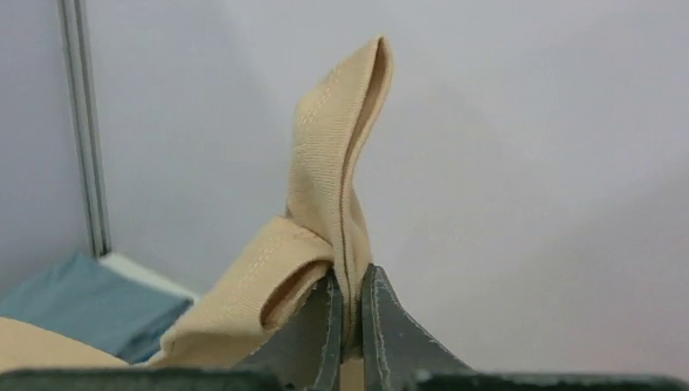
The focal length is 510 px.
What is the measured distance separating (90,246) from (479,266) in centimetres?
81.6

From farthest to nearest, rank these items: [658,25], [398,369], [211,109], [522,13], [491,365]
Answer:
[211,109], [491,365], [522,13], [658,25], [398,369]

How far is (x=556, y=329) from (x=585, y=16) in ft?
1.274

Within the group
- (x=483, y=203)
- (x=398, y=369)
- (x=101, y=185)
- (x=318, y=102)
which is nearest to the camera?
(x=398, y=369)

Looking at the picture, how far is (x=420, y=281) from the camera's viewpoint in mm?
729

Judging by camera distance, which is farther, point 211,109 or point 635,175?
point 211,109

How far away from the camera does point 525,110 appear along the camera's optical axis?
589 mm

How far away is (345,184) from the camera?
0.128 m

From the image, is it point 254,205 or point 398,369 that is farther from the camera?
point 254,205

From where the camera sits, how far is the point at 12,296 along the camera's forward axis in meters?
0.858

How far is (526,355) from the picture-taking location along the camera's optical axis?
2.258 ft

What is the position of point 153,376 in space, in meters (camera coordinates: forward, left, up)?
(0.034, 0.013, -0.012)

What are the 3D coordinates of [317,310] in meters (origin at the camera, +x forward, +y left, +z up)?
(0.104, 0.005, -0.024)

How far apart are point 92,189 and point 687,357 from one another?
1.029 m

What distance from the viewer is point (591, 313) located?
62.6 cm

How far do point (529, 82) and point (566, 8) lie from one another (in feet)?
0.275

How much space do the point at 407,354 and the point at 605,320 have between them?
25.26 inches

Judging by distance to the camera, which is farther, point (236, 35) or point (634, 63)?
point (236, 35)

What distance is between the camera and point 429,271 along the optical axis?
0.718 m

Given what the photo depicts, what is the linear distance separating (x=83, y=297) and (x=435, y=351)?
3.086 feet

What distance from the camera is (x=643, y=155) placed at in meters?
0.544

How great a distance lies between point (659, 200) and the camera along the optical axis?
551 millimetres

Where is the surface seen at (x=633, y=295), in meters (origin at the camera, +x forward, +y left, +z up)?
(0.596, -0.352, -0.122)
